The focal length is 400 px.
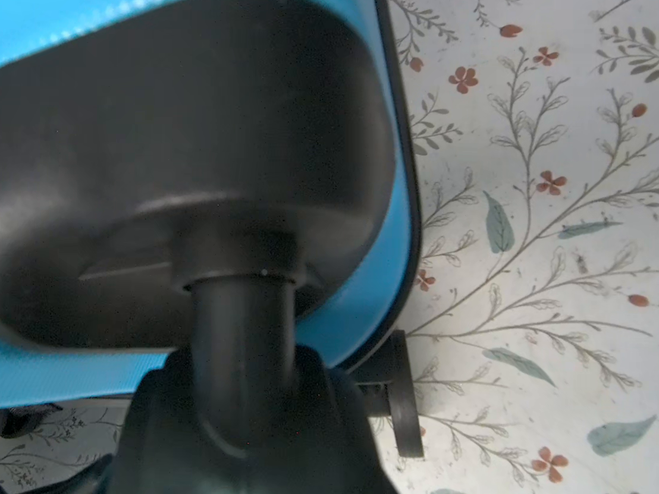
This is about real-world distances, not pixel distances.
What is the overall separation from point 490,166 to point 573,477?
0.516 ft

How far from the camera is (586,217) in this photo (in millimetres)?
253

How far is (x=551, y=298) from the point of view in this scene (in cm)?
24.9

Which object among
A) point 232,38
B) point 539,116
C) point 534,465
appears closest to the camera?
point 232,38

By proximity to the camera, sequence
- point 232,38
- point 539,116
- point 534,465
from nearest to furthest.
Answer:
point 232,38 → point 534,465 → point 539,116

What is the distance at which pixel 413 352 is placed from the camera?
0.830ft

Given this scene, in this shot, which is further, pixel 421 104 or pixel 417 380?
pixel 421 104

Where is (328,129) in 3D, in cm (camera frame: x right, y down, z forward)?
(-0.1, -1.6, 5.7)

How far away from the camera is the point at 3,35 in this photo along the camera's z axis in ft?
0.182

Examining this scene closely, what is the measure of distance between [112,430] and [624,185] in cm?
35.0

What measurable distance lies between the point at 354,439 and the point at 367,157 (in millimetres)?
40

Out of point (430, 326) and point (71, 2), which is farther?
point (430, 326)

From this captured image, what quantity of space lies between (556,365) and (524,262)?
5.2cm

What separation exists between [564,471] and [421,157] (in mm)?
173

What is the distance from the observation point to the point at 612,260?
9.77 inches

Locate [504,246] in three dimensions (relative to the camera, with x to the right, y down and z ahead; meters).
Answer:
(0.097, -0.001, 0.256)

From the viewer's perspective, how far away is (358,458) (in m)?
0.064

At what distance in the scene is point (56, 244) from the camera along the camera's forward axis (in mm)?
54

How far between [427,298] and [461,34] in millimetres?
165

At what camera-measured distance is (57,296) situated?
0.204ft

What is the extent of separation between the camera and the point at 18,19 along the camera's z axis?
0.055 meters

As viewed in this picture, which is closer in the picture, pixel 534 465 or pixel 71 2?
pixel 71 2

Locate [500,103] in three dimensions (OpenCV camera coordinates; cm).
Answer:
(10.2, -8.4, 27.0)
